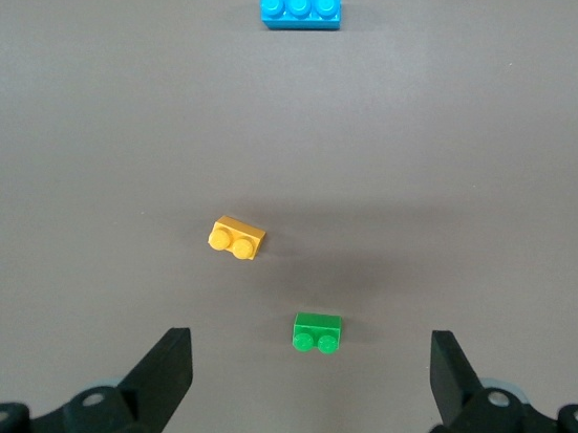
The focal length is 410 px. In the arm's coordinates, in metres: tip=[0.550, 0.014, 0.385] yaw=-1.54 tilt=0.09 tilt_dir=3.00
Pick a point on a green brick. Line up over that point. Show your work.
Green brick: at (316, 330)
Going straight down, the gripper lands at: (335, 181)
Gap right in the image: about -0.029 m
Gap up in the image: about -0.194 m
Image right, in the arm's axes = (cos(yaw), sin(yaw)) = (cos(-1.54), sin(-1.54)) = (0.031, -1.000)
Image up, in the arm's axes = (-sin(yaw), cos(yaw)) = (1.000, 0.031)
Move = gap right * image right + gap up * image up = -0.029 * (0.031, -1.000) + (-0.194) * (1.000, 0.031) = (-0.195, 0.023) m
Target = tip + move = (0.550, 0.014) + (-0.195, 0.023) = (0.355, 0.037) m
Distance to move = sqrt((-0.195)^2 + 0.023^2) = 0.196 m
Lined up already (within 0.02 m)? 0.196 >= 0.02, so no
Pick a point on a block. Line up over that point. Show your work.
Block: at (285, 11)
Going straight down, the gripper lands at: (335, 181)
Gap right in the image: about -0.056 m
Gap up in the image: about 0.211 m
Image right, in the arm's axes = (cos(yaw), sin(yaw)) = (cos(-1.54), sin(-1.54)) = (0.031, -1.000)
Image up, in the arm's axes = (-sin(yaw), cos(yaw)) = (1.000, 0.031)
Move = gap right * image right + gap up * image up = -0.056 * (0.031, -1.000) + 0.211 * (1.000, 0.031) = (0.209, 0.063) m
Target = tip + move = (0.550, 0.014) + (0.209, 0.063) = (0.759, 0.077) m
Distance to move = sqrt(0.209^2 + 0.063^2) = 0.218 m
Lined up already (within 0.02 m)? 0.218 >= 0.02, so no
